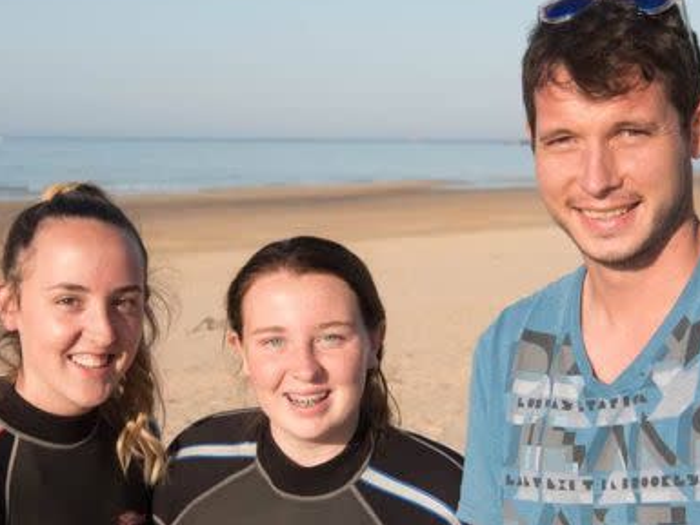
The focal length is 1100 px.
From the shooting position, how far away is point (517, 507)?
7.64ft

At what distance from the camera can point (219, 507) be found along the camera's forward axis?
3.34 meters

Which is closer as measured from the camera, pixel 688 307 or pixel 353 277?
pixel 688 307

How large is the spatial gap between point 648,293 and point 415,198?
119 feet

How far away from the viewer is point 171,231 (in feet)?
82.2

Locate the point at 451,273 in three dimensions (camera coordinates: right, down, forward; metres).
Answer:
(1.57, 0.17, 16.86)

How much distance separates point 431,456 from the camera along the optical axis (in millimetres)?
3384

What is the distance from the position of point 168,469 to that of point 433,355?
7979 millimetres

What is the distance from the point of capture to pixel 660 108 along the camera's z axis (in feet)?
7.35

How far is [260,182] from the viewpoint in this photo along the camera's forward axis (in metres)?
52.1

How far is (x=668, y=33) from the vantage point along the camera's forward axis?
2242 millimetres

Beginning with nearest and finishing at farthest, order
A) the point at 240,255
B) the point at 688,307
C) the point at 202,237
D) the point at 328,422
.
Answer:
the point at 688,307 < the point at 328,422 < the point at 240,255 < the point at 202,237

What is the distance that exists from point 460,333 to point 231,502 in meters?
9.20

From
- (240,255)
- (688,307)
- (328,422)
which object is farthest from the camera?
(240,255)

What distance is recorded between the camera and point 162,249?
2099 centimetres

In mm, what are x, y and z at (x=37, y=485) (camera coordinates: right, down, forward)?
(-899, 644, 3194)

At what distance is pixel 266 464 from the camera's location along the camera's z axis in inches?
133

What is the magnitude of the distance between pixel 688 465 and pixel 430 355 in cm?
927

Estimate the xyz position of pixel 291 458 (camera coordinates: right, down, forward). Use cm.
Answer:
(-18, 60, 335)

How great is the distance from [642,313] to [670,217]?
21 centimetres

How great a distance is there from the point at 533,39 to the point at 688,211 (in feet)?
1.65

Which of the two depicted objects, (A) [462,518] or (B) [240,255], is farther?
(B) [240,255]
